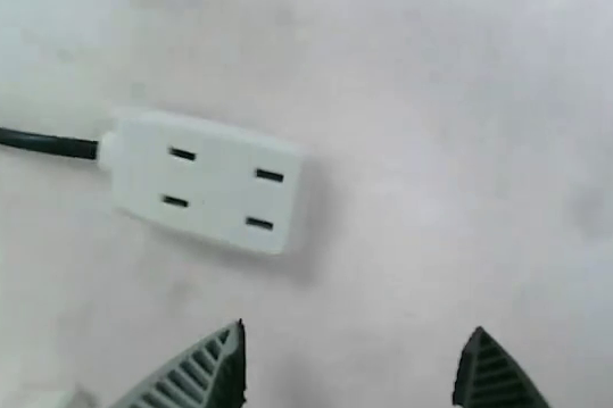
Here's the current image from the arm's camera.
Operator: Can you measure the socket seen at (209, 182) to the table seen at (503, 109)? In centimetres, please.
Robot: 7.0 cm
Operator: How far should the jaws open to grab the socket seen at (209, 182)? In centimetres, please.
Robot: 2.8 cm
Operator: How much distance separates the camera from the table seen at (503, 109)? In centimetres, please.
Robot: 11.8 cm
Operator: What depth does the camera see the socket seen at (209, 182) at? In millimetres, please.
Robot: 127 mm
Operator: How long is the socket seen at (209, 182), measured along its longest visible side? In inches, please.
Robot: 2.0 in
